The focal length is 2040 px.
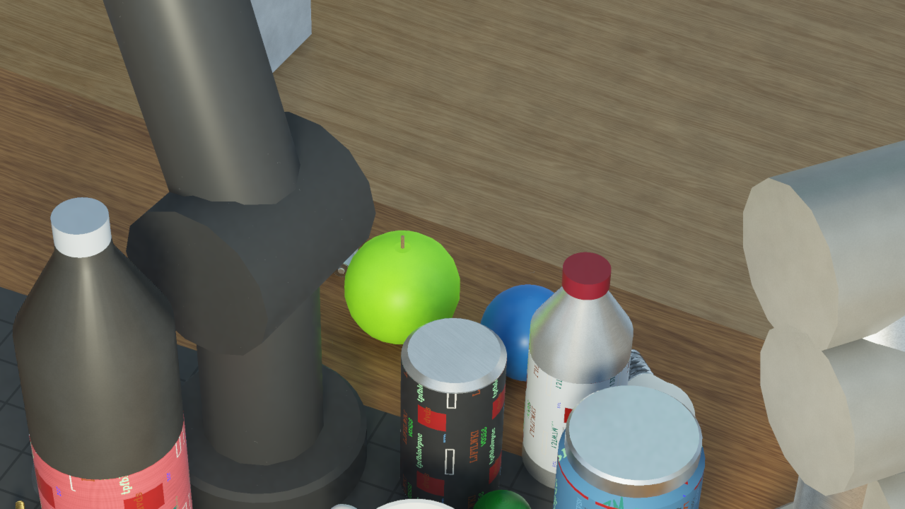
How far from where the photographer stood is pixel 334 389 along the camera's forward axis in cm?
136.1

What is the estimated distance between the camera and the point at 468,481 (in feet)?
4.27

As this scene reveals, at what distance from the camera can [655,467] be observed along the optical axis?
118.8cm

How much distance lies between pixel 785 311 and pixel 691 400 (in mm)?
300

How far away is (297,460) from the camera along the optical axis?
131.2 cm

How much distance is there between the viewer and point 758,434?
138.8 cm

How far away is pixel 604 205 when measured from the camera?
8.881 feet

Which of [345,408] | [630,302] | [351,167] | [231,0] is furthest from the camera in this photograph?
[630,302]

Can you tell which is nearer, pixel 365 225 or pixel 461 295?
pixel 365 225

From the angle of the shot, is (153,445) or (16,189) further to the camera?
(16,189)

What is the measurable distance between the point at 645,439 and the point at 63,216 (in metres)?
0.37

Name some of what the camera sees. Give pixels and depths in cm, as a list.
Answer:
- jar (629, 452): 119.7 cm

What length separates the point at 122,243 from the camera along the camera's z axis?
152.0cm

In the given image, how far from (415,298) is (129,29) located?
35.2cm

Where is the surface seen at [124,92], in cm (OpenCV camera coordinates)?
(-46.2, -22.7, 286.7)

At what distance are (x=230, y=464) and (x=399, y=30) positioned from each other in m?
1.75

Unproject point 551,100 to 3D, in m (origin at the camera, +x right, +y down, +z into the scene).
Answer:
(0.140, -0.217, 2.876)

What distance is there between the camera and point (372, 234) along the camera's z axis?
60.40 inches
